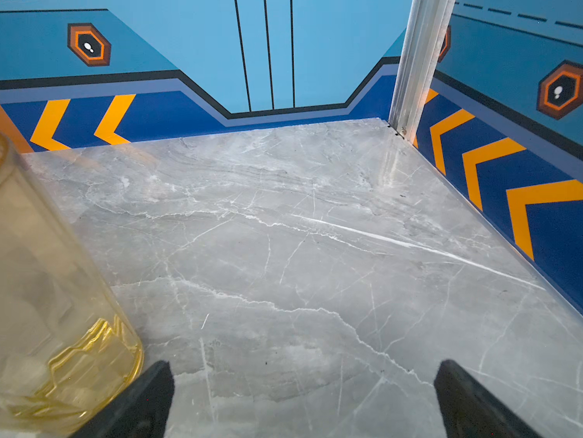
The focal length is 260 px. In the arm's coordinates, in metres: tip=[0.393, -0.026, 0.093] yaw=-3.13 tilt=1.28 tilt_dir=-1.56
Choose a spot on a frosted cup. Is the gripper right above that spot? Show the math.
Frosted cup: at (20, 269)
Where the gripper would land: (304, 429)
Error right in the picture ≈ -0.103 m
Error up in the picture ≈ 0.025 m
Picture right, in the arm's axes = (cos(yaw), sin(yaw)) = (cos(-3.13), sin(-3.13)) = (-1.000, -0.012)
Picture up, in the arm's axes = (-sin(yaw), cos(yaw)) = (0.012, -1.000)
Move = error right * picture right + error up * picture up = -0.103 * (-1.000, -0.012) + 0.025 * (0.012, -1.000) = (0.103, -0.024) m
Target = tip + move = (0.393, -0.026) + (0.103, -0.024) = (0.496, -0.050) m
Length of the move = sqrt(0.103^2 + (-0.024)^2) = 0.106 m
Lined up (within 0.02 m)? 0.106 >= 0.02, so no
